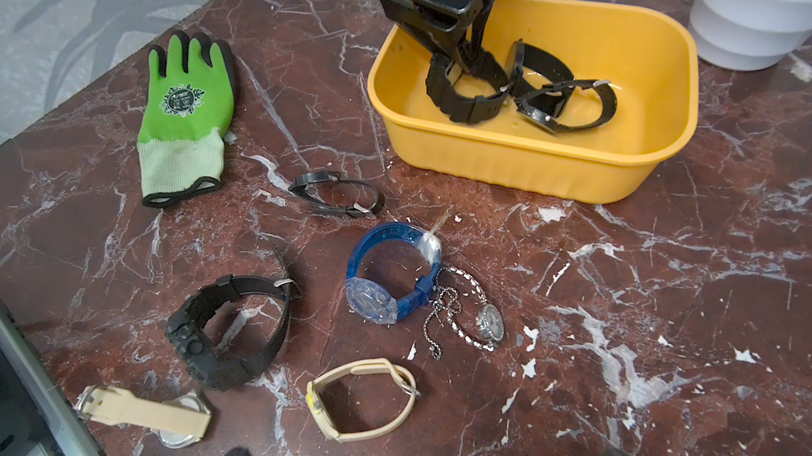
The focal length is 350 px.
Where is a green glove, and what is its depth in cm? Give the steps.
Pixel: (190, 84)
Edge pixels: (144, 116), (227, 126)
Apparent span = sqrt((227 - 144)**2 + (126 - 116)**2) = 84 px
Physical span ~ 9.0 cm
Distance = focal length * physical span / apparent span = 350 * 9.0 / 84 = 37.5 cm
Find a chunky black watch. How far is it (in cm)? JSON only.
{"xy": [222, 374], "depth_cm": 22.6}
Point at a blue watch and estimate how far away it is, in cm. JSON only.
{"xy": [373, 303], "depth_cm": 24.0}
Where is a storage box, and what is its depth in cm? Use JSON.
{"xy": [628, 45], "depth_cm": 31.3}
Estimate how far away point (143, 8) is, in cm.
50.2
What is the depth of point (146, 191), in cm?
32.2
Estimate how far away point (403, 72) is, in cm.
33.9
